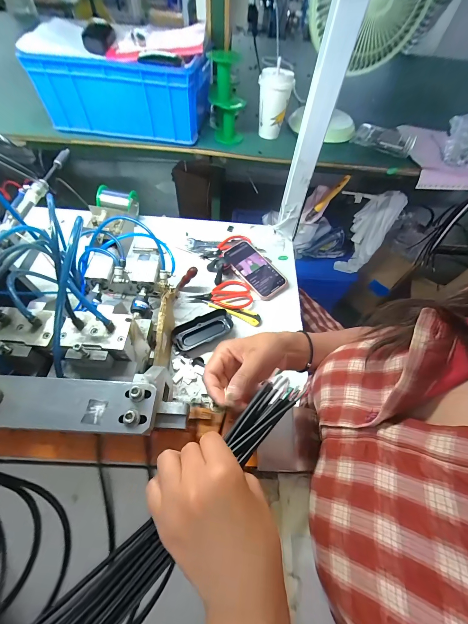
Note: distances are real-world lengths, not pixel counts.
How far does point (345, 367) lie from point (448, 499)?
13.0 centimetres

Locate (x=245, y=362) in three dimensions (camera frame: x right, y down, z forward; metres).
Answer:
(0.012, 0.053, 0.266)

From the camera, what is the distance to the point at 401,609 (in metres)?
0.15

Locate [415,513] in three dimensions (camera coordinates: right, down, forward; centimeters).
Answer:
(11.5, 12.7, 15.9)

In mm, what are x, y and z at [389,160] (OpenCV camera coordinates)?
(361, -353, 585)

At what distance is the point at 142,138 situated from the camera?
54.8cm

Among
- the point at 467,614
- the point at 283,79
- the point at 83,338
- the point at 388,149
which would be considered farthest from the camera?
the point at 388,149

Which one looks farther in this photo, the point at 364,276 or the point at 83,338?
the point at 364,276

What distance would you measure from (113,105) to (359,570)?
766mm

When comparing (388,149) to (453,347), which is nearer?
(453,347)

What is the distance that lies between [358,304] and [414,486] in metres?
1.21

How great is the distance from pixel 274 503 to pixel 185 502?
128 millimetres

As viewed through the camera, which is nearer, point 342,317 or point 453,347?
point 453,347

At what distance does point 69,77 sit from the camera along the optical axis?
489 millimetres

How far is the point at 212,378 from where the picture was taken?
0.26 m

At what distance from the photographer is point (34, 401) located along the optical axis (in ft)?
0.68

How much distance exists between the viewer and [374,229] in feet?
2.89

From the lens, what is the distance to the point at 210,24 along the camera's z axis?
58.7 centimetres

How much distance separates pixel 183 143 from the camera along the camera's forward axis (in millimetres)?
551

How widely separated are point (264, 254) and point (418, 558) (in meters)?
0.53

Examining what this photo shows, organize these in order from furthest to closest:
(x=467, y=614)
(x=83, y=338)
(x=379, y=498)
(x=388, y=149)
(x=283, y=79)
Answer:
(x=388, y=149) > (x=283, y=79) > (x=83, y=338) > (x=379, y=498) > (x=467, y=614)

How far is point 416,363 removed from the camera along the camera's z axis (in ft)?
0.61

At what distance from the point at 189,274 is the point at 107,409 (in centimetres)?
32.2
